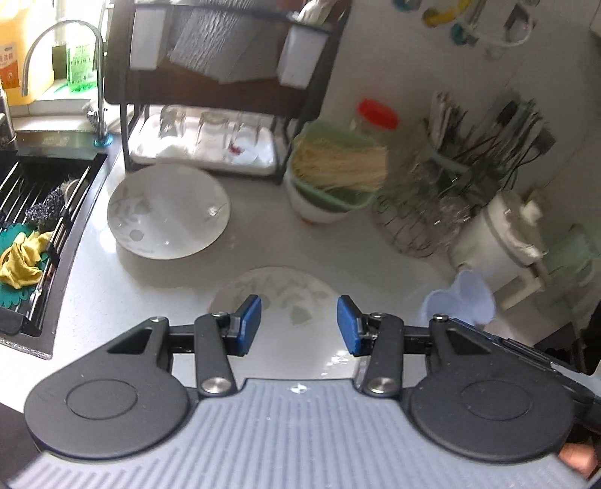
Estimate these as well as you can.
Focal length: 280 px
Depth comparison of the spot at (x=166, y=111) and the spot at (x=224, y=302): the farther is the spot at (x=166, y=111).
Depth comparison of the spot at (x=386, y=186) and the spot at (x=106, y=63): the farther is the spot at (x=386, y=186).
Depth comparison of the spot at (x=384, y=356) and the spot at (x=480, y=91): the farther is the spot at (x=480, y=91).
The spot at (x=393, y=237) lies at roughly 543 mm from the camera.
